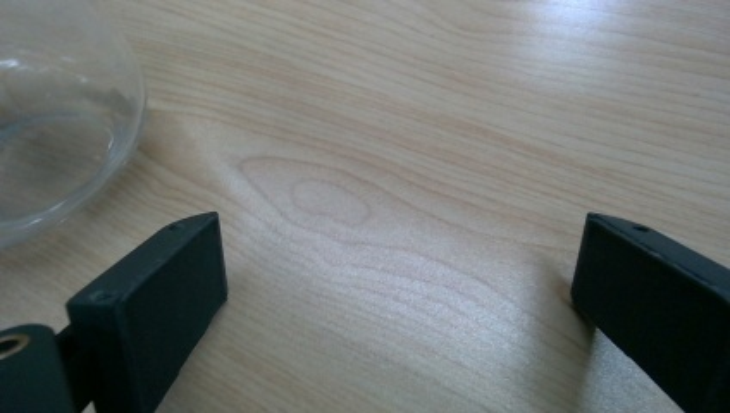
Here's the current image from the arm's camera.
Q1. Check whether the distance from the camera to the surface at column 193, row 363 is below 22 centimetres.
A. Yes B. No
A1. A

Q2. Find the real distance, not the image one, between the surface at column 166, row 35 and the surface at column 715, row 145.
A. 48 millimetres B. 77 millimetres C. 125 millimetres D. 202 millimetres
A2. D

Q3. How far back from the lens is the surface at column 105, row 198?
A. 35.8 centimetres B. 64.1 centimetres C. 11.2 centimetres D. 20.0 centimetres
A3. C

